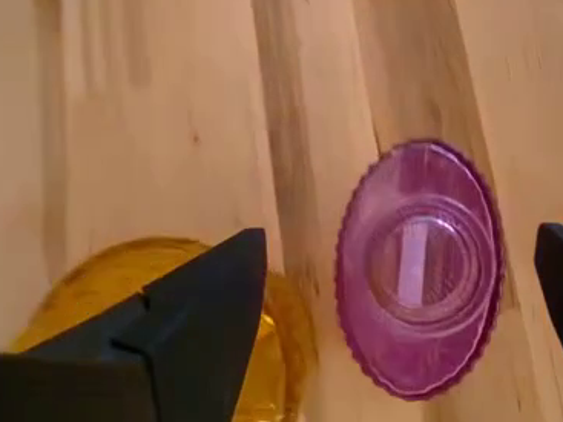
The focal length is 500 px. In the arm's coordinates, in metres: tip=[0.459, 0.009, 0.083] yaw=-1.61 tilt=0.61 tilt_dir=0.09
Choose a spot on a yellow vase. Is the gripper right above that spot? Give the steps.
Yellow vase: at (112, 275)
Spot straight below the gripper: (404, 251)
Gap right in the image ≈ -0.074 m
Gap up in the image ≈ -0.006 m
Image right, in the arm's axes = (cos(yaw), sin(yaw)) = (cos(-1.61), sin(-1.61)) = (-0.039, -0.999)
Image up, in the arm's axes = (-sin(yaw), cos(yaw)) = (0.999, -0.039)
Move = gap right * image right + gap up * image up = -0.074 * (-0.039, -0.999) + (-0.006) * (0.999, -0.039) = (-0.003, 0.074) m
Target = tip + move = (0.459, 0.009) + (-0.003, 0.074) = (0.456, 0.083) m
Distance to move = sqrt((-0.003)^2 + 0.074^2) = 0.074 m
Lined up (within 0.02 m)? 0.074 >= 0.02, so no
